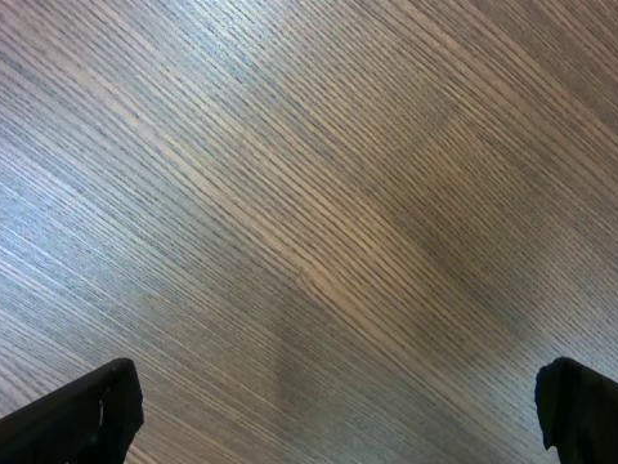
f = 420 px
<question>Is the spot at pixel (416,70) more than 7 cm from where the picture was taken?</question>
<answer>yes</answer>
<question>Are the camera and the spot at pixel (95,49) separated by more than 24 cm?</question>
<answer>no</answer>
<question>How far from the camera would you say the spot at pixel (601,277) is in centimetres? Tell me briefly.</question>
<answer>I'd estimate 17.5 cm.</answer>
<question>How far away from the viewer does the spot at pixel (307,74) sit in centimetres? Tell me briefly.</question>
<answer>It's about 16.6 cm away.</answer>
